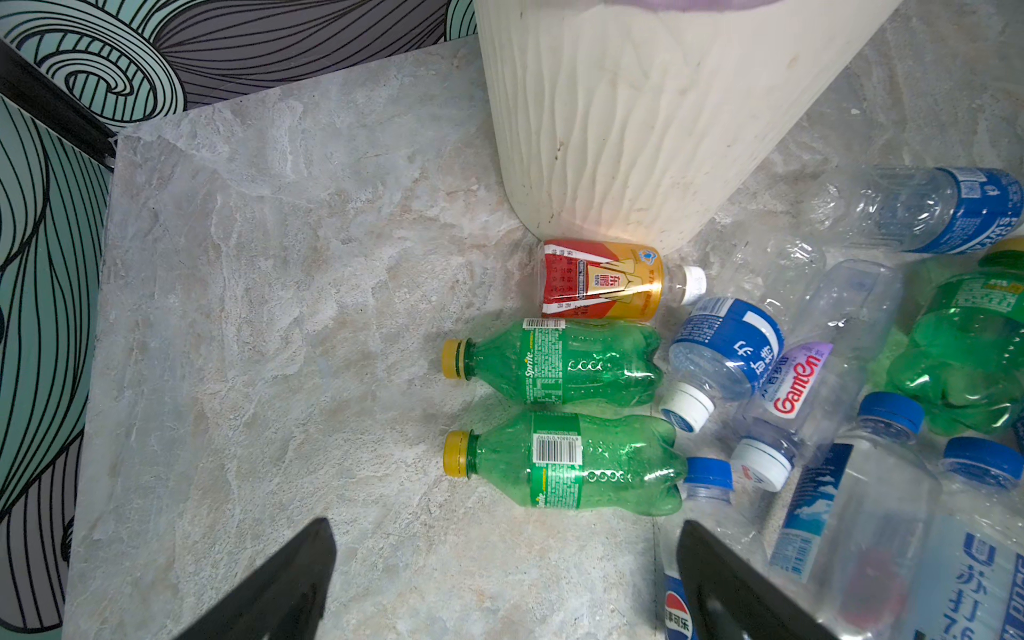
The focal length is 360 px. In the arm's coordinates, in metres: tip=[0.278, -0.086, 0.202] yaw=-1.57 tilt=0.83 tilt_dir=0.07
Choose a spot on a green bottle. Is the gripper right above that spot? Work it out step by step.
Green bottle: pixel (560, 461)
Spot straight below the gripper: (518, 500)
Gap right in the image ≈ 0.027 m
Gap up in the image ≈ 0.022 m
Image right, in the arm's axes = (cos(yaw), sin(yaw)) = (cos(-1.57), sin(-1.57)) = (0.001, -1.000)
Image up, in the arm's axes = (-sin(yaw), cos(yaw)) = (1.000, 0.001)
Move = gap right * image right + gap up * image up = 0.027 * (0.001, -1.000) + 0.022 * (1.000, 0.001) = (0.022, -0.027) m
Target = tip + move = (0.278, -0.086) + (0.022, -0.027) = (0.300, -0.113) m
Length of the move = sqrt(0.022^2 + (-0.027)^2) = 0.035 m
Lined up (within 0.02 m)? 0.035 >= 0.02, so no
